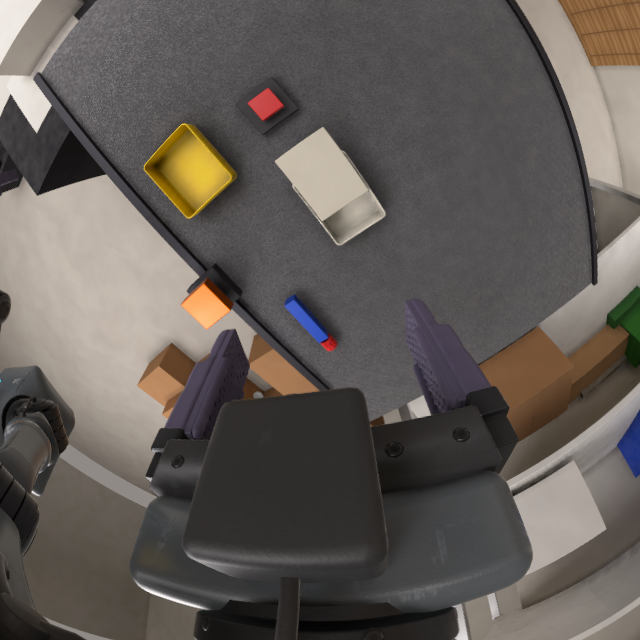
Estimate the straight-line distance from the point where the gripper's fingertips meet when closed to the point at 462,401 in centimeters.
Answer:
9.1

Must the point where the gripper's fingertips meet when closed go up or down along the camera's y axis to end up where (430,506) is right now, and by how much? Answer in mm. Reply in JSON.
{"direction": "down", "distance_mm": 30}

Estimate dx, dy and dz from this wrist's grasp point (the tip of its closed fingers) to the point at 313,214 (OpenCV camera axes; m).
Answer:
(-0.015, -0.233, 0.409)

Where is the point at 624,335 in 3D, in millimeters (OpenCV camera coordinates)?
(1775, 90, 935)

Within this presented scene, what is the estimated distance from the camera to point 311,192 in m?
0.488

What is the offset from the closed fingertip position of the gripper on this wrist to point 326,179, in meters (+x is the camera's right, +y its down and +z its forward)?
(0.011, -0.269, 0.317)

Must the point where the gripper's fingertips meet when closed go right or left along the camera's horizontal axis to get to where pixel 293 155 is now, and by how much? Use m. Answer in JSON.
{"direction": "left", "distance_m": 0.049}

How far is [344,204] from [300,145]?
141mm

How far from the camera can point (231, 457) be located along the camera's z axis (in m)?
0.044

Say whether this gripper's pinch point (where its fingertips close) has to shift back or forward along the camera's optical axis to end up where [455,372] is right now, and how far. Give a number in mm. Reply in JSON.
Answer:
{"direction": "back", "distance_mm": 66}

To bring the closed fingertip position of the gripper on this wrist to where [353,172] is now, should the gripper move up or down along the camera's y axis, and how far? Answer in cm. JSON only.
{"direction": "up", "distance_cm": 28.2}

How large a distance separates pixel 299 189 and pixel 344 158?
10.2cm

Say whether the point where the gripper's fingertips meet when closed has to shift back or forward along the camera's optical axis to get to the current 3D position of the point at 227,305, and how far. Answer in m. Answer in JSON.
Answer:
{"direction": "forward", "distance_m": 0.422}

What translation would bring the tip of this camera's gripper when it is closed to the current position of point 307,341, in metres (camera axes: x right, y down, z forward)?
(-0.035, 0.049, 0.596)

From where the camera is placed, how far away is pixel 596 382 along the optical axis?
1078 millimetres

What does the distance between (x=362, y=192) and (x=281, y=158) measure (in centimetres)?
16.4

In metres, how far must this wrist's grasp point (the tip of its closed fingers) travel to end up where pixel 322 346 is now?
0.612

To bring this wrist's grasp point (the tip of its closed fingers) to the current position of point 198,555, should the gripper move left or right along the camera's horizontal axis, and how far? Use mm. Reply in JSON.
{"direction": "left", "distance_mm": 19}

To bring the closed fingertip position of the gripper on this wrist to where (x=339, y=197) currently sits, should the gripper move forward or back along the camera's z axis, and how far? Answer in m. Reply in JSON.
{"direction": "forward", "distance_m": 0.337}

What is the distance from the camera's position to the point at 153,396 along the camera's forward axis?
174.6cm
